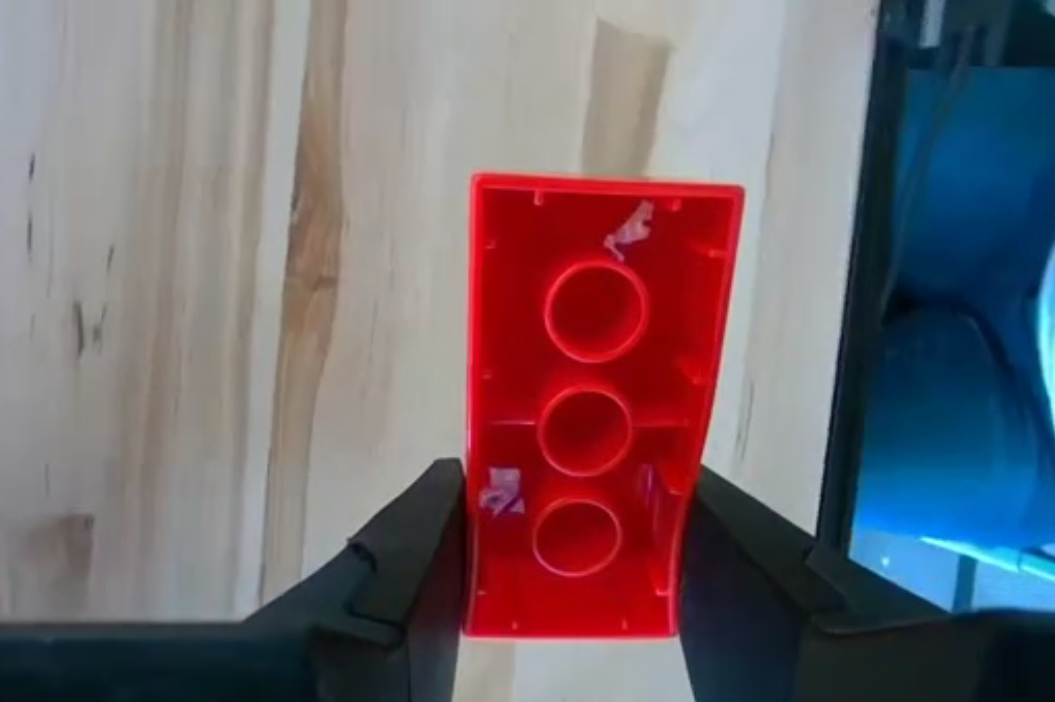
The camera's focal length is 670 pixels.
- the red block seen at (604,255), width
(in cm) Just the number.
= 3.3
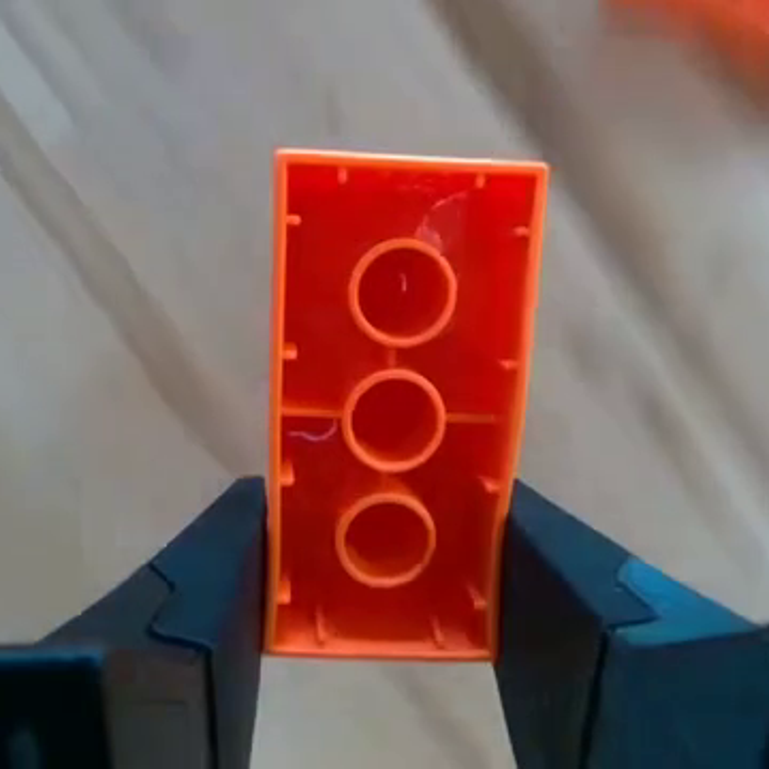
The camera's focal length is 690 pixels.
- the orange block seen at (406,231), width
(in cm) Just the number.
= 3.0
